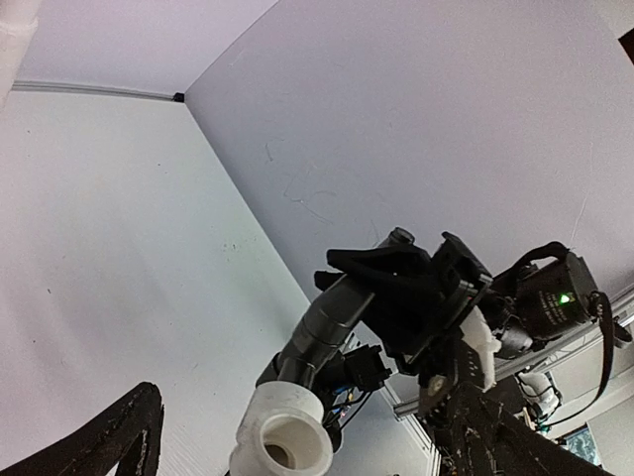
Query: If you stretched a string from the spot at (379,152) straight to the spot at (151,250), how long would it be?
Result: I'd say 49.6 centimeters.
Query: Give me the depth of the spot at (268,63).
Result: Estimated at 75.0 centimeters.
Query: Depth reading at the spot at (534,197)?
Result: Looks like 59.6 centimeters.
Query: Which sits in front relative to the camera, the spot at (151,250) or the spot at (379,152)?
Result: The spot at (151,250) is nearer.
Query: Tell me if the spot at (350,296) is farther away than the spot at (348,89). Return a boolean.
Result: False
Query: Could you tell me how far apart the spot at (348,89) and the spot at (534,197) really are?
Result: I get 46.7 centimeters.
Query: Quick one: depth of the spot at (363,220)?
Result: It's 74.5 centimeters away.
